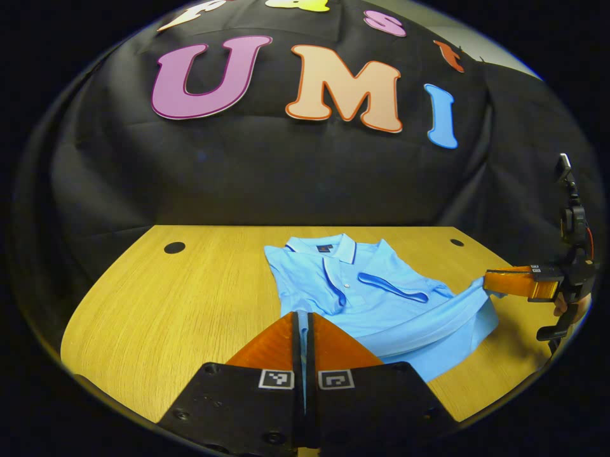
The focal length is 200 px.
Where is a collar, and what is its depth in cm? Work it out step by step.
Location: (300, 245)
Edge pixels: (294, 237), (355, 250)
Size in the image = sqrt((355 - 294)^2 + (250 - 237)^2) = 62 px
True size: about 15.0 cm
Distance from the camera = focal length * true size / size in the image = 200 * 15.0 / 62 = 48.4 cm
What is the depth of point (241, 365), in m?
0.072
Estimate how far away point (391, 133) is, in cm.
46.8
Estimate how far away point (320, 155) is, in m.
0.466
